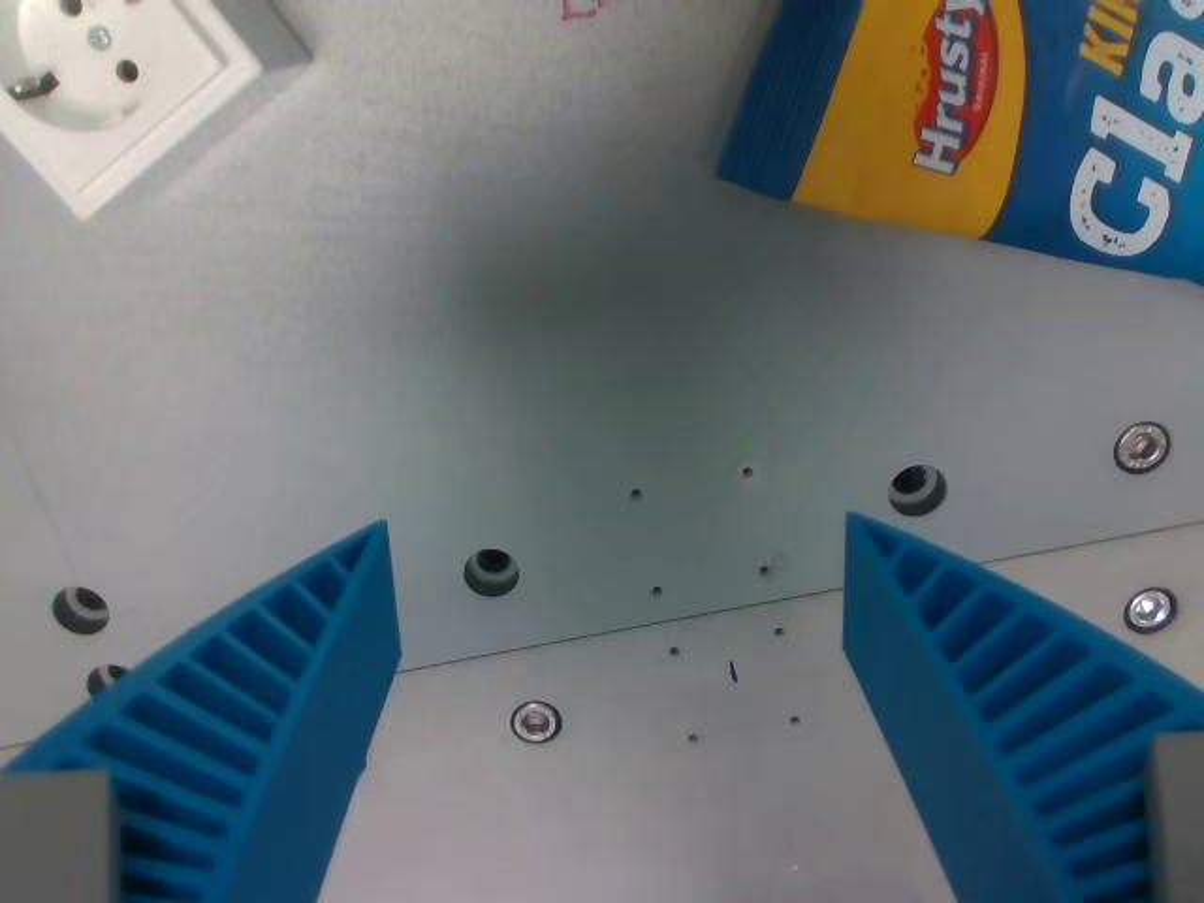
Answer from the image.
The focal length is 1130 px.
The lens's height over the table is 32.7 cm.
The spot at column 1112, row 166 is 3.1 cm above the table.
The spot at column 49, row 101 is 3.7 cm above the table.
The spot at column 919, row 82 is 3.2 cm above the table.
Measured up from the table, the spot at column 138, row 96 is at 4.0 cm.
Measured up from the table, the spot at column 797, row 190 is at 3.5 cm.
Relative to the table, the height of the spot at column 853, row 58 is 3.3 cm.
